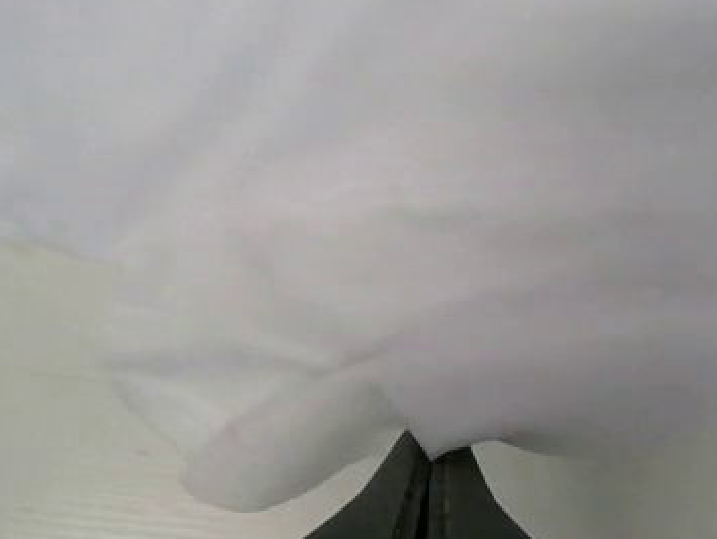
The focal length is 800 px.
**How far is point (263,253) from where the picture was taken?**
Estimated at 20.6 centimeters.

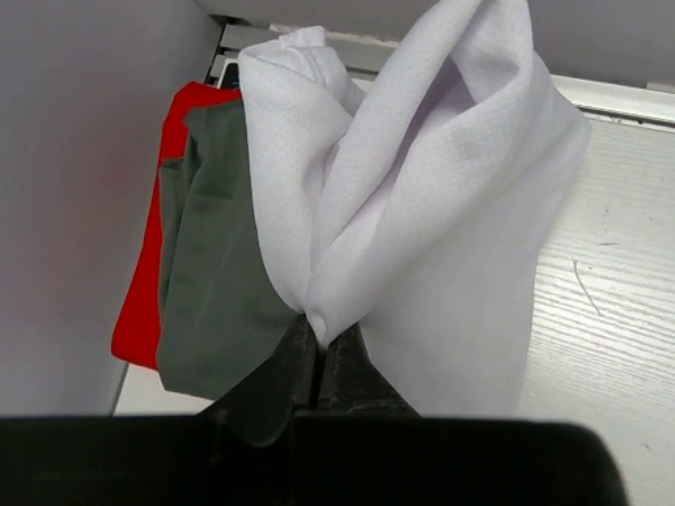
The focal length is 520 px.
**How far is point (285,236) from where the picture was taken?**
Estimated at 13.7 centimeters.

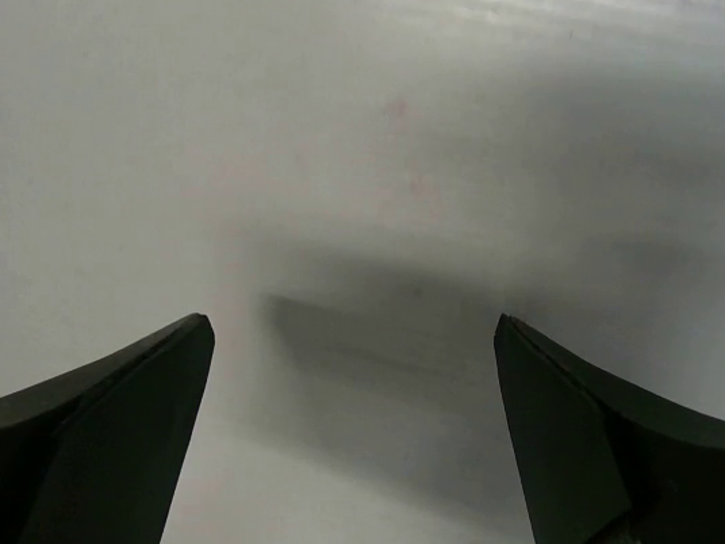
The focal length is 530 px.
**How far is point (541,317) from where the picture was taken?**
Estimated at 14.5 centimeters.

